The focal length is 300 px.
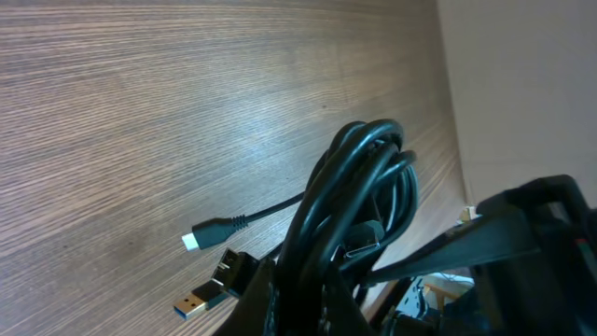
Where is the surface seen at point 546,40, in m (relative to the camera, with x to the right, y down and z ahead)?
(0.538, -0.279, 0.651)

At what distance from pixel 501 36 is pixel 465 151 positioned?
297 millimetres

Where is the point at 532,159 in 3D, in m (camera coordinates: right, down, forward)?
(0.577, -0.024, 0.741)

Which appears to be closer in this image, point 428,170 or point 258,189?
point 258,189

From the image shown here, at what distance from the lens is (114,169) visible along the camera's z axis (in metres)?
0.24

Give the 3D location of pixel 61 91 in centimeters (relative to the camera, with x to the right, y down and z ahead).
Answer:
(-17.5, -5.7, 22.0)

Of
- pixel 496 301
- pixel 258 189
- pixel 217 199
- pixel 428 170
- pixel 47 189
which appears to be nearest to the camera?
pixel 496 301

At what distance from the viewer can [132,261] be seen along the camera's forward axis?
0.25m

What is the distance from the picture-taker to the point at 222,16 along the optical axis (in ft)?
1.04

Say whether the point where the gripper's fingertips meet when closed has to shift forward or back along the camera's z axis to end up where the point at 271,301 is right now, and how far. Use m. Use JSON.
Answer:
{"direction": "back", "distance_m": 0.025}

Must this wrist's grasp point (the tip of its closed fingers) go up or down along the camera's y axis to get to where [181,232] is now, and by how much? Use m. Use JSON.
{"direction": "down", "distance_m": 0.026}

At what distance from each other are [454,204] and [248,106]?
2.246 ft

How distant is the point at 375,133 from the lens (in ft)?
0.33

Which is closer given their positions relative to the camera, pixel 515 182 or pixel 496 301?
pixel 496 301

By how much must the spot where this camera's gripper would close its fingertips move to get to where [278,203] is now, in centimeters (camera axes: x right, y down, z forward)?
(-2.4, 0.9, 27.2)

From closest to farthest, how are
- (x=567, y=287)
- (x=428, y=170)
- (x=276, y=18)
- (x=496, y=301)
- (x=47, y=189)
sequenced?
(x=567, y=287) → (x=496, y=301) → (x=47, y=189) → (x=276, y=18) → (x=428, y=170)

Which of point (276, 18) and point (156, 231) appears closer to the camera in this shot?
point (156, 231)

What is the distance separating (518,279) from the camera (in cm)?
14.5

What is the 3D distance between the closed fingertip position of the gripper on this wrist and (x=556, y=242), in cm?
11.7

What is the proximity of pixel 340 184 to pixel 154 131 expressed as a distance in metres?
0.23

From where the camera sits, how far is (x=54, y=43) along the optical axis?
21.8 cm

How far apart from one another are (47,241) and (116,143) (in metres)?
0.09

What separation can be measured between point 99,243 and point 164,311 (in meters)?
0.09

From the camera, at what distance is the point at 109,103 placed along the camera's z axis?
0.24 m

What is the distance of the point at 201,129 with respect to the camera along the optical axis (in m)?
0.30

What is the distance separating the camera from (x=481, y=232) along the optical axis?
0.14m

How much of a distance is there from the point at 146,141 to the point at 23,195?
9.0 centimetres
